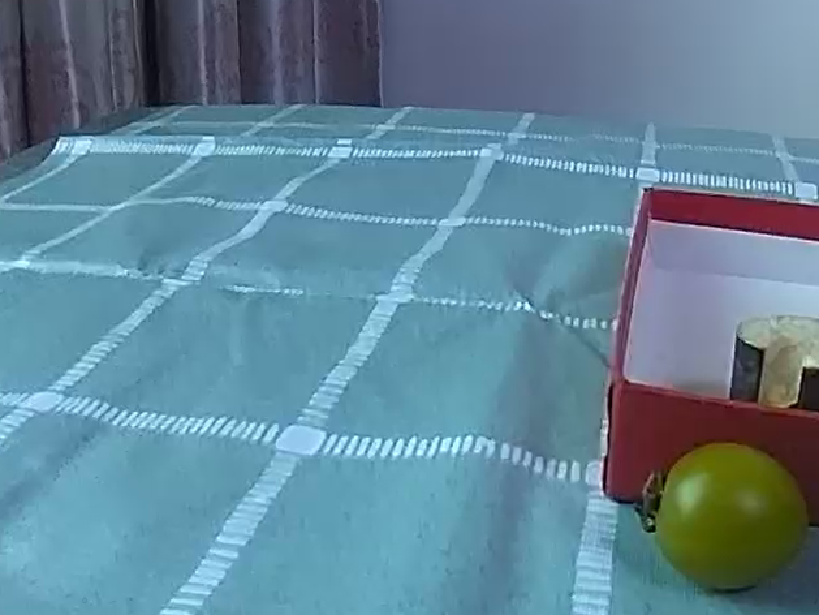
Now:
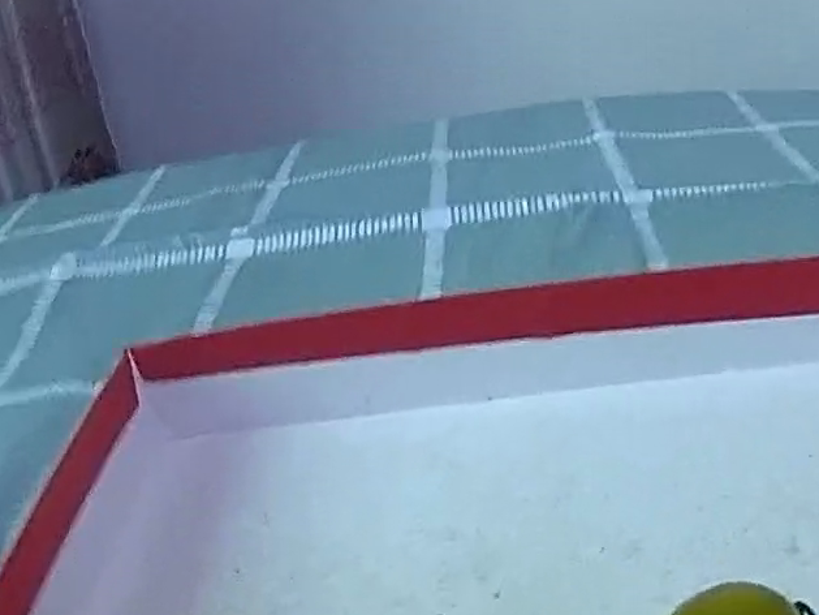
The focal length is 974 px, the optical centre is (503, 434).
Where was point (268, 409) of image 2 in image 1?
[741, 261]
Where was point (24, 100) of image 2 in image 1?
[313, 49]
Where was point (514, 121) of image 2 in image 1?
out of view
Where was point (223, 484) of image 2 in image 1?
[716, 295]
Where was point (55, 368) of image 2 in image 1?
[516, 211]
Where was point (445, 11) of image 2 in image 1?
[720, 64]
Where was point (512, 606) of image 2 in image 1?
out of view
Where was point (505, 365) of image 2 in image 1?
out of view
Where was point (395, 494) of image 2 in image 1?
out of view
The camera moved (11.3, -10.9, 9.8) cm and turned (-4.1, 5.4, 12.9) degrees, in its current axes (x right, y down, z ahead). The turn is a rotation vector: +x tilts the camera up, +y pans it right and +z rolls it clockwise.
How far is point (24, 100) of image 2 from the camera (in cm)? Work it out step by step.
Match in image 1: (313, 49)
Lens distortion: too large to triangulate
Estimated depth ~ 109.0 cm
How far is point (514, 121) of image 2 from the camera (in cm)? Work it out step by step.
Match in image 1: out of view, so can't triangulate
Estimated depth ~ 55.4 cm
